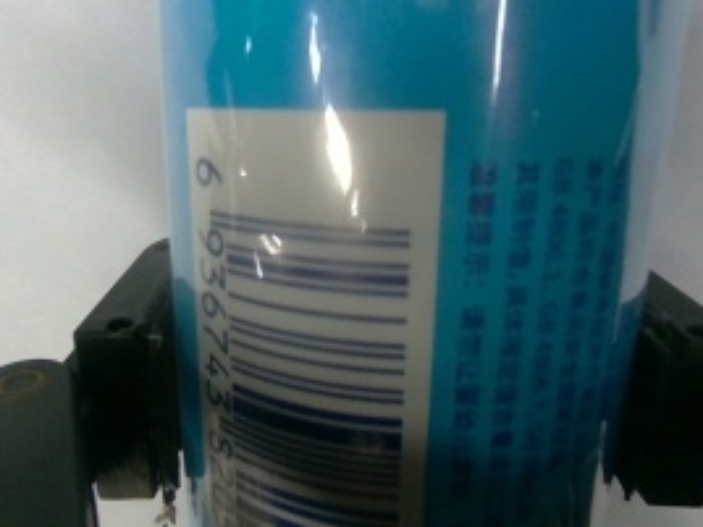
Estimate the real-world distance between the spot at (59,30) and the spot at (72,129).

0.7 in

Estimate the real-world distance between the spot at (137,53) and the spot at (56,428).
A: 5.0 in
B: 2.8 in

B

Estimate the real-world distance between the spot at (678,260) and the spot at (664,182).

0.6 in

